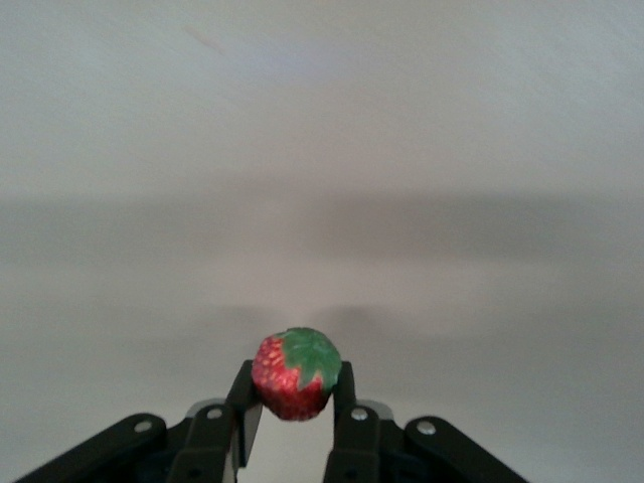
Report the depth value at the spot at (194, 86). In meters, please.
0.160 m
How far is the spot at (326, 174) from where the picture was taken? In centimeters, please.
17.0 cm
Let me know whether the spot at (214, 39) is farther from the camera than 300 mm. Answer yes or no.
no
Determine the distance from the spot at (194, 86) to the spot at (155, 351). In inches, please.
5.0 in
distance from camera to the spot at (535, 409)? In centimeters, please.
20.2 cm
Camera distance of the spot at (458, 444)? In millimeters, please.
102 mm
